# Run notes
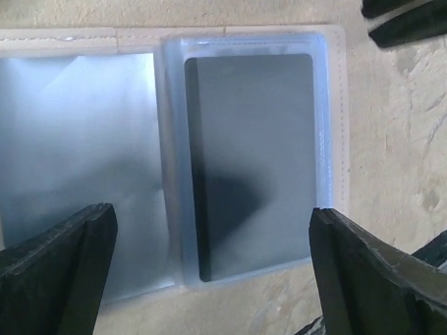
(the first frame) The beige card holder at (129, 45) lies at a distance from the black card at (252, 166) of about 7 cm.
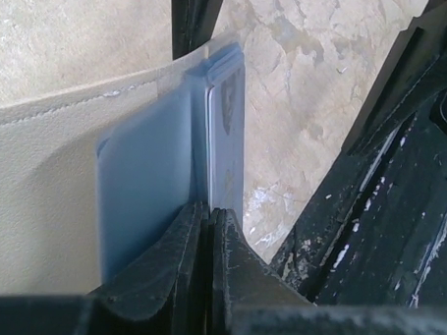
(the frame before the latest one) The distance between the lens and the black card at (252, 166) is 17 cm.
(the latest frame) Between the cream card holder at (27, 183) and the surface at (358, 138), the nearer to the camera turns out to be the cream card holder at (27, 183).
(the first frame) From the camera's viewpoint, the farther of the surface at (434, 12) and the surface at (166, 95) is the surface at (166, 95).
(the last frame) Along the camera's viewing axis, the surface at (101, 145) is 10 cm out.
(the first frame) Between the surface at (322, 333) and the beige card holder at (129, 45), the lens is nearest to the beige card holder at (129, 45).
